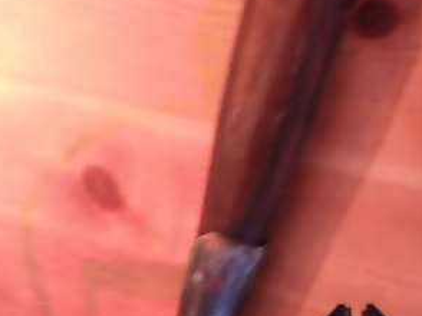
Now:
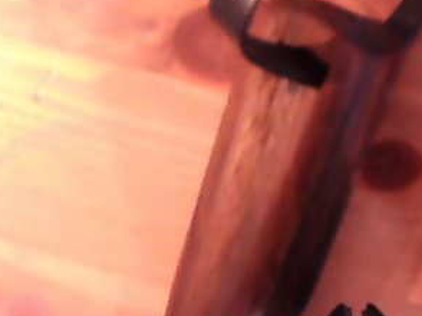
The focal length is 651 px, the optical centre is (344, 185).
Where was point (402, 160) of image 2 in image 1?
[385, 12]
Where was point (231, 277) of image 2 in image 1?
[260, 87]
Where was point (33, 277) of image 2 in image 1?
[117, 122]
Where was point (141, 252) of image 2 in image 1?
[195, 97]
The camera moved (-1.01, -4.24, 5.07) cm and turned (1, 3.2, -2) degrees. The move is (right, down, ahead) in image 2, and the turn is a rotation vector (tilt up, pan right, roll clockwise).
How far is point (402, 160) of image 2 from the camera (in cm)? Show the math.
Match in image 1: (385, 12)
Lens distortion: small
With the camera's turn undone = (385, 12) rotated by (-1, -3.2, 2) degrees = (354, 25)
Shift in y = 25 - 160 = -135 px
Pixels from centre = 25 - 185 = -160 px
Depth = (focal length * move down - pixels from centre * move ahead) / shift = (651 * (-4.24) - (-160) * 5.07) / (-135) = (-2760.24 - (-811.2)) / (-135) = -1949.04 / (-135) = 14.4 cm
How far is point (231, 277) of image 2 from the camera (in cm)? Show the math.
Match in image 1: (260, 87)
Lens distortion: small
With the camera's turn undone = (260, 87) rotated by (-1, -3.2, 2) degrees = (226, 94)
Shift in y = 94 - 277 = -183 px
Pixels from centre = 94 - 185 = -91 px
Depth = (focal length * move down - pixels from centre * move ahead) / shift = (651 * (-4.24) - (-91) * 5.07) / (-183) = (-2760.24 - (-461.37)) / (-183) = -2298.87 / (-183) = 12.6 cm
